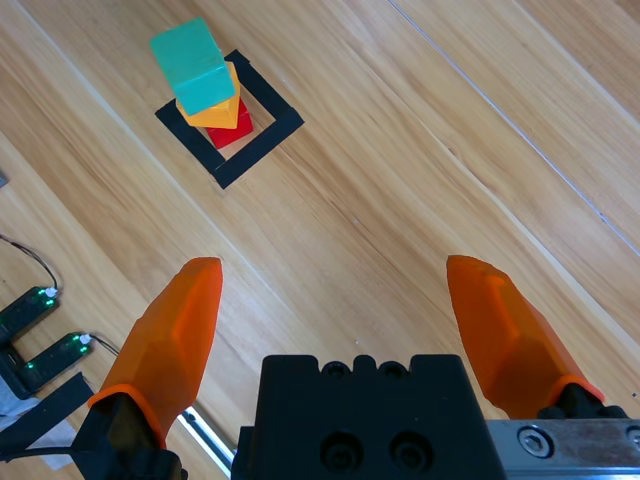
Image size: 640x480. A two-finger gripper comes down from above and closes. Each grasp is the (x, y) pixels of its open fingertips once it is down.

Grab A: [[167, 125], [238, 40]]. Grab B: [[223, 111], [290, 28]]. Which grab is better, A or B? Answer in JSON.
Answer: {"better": "A", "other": "slips"}

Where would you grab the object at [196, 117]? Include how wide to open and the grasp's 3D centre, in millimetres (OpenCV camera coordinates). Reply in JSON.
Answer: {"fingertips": [[161, 97], [238, 62]], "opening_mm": 62, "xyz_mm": [-88, -124, 287]}

